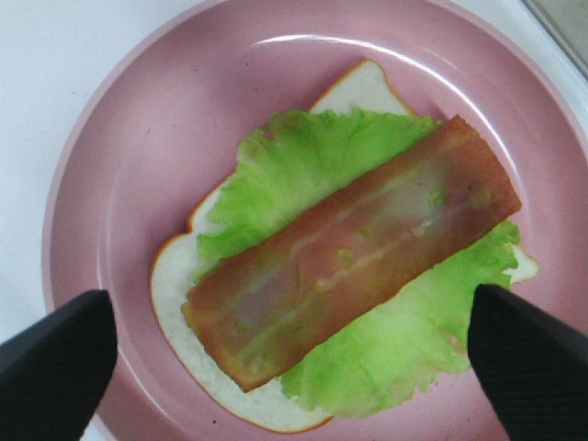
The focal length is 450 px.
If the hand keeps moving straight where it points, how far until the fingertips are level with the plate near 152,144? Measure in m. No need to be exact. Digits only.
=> 0.08
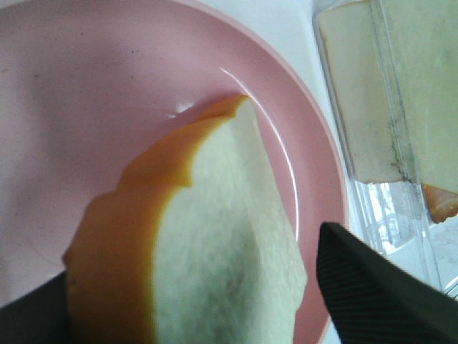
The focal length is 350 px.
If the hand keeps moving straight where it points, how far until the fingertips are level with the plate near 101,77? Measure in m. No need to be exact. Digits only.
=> 0.05
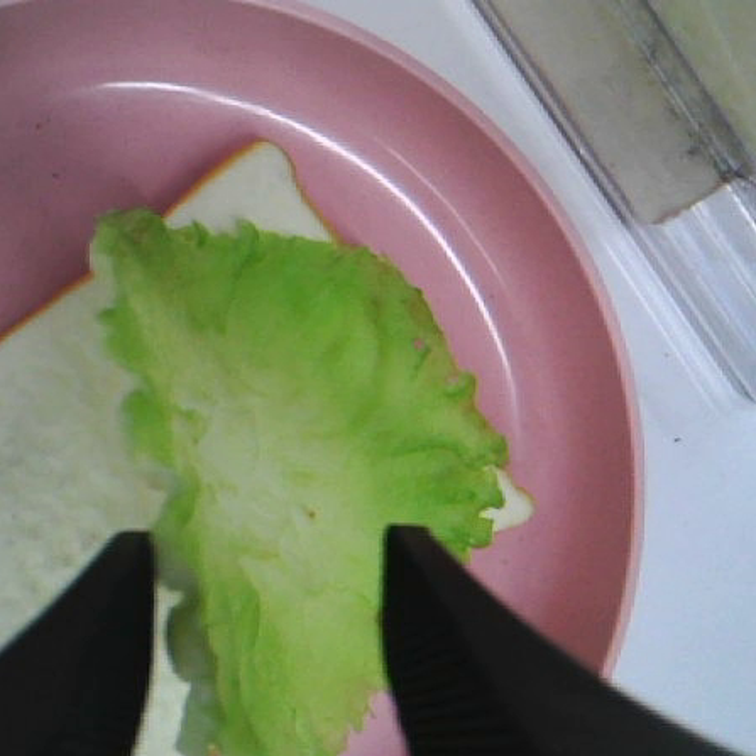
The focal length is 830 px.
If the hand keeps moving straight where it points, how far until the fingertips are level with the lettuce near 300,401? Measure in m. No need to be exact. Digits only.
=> 0.07
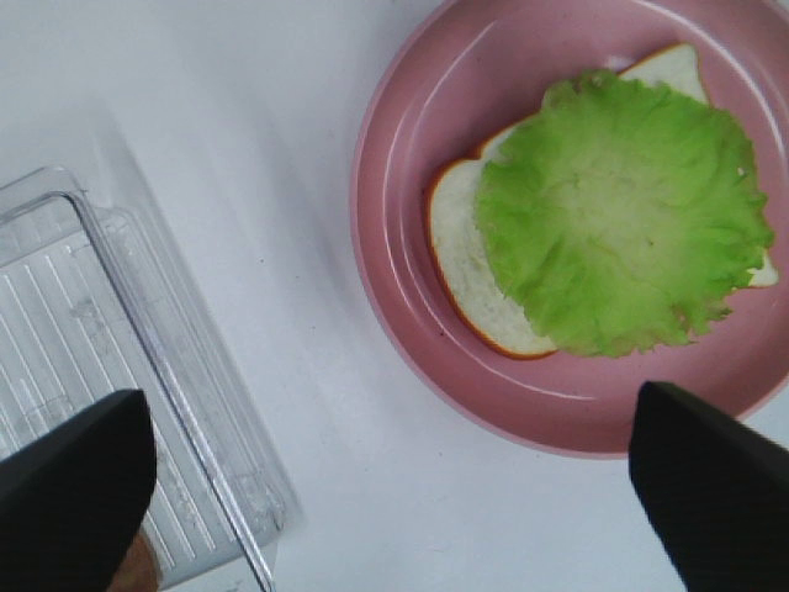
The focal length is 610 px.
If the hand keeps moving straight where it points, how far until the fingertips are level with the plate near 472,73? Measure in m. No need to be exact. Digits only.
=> 0.18
